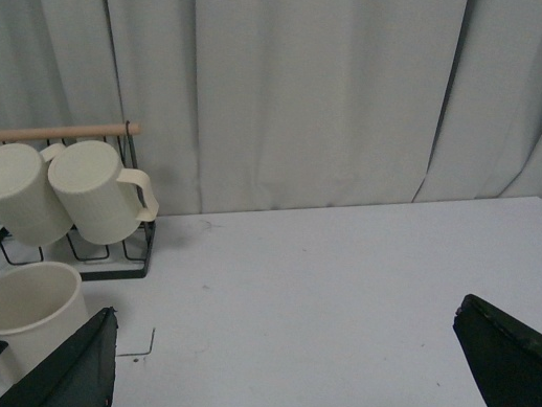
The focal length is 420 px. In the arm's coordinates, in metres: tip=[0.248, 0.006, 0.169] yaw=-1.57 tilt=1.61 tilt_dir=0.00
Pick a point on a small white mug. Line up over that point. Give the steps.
Small white mug: at (31, 308)
Where the gripper would land: below the picture
Offset right in the picture ≈ -0.220 m
Offset up in the picture ≈ 0.249 m
Picture right, in the arm's axes = (cos(yaw), sin(yaw)) = (cos(-1.57), sin(-1.57)) = (0.001, -1.000)
Picture up, in the arm's axes = (-sin(yaw), cos(yaw)) = (1.000, 0.001)
Move = offset right × picture right + offset up × picture up = -0.220 × (0.001, -1.000) + 0.249 × (1.000, 0.001) = (0.249, 0.220) m
Goal = tip + move = (0.248, 0.006) + (0.249, 0.220) = (0.497, 0.226) m
Distance to move = √(0.249² + 0.220²) = 0.332 m
Already lined up (within 0.02 m)? 0.332 ≥ 0.02, so no
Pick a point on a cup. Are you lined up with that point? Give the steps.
Cup: at (90, 180)
Where the gripper would land: below the picture
Offset right in the picture ≈ -0.158 m
Offset up in the picture ≈ 0.310 m
Picture right, in the arm's axes = (cos(yaw), sin(yaw)) = (cos(-1.57), sin(-1.57)) = (0.001, -1.000)
Picture up, in the arm's axes = (-sin(yaw), cos(yaw)) = (1.000, 0.001)
Move = offset right × picture right + offset up × picture up = -0.158 × (0.001, -1.000) + 0.310 × (1.000, 0.001) = (0.310, 0.158) m
Goal = tip + move = (0.248, 0.006) + (0.310, 0.158) = (0.558, 0.164) m
Distance to move = √(0.310² + 0.158²) = 0.348 m
Lined up (within 0.02 m)? 0.348 ≥ 0.02, so no
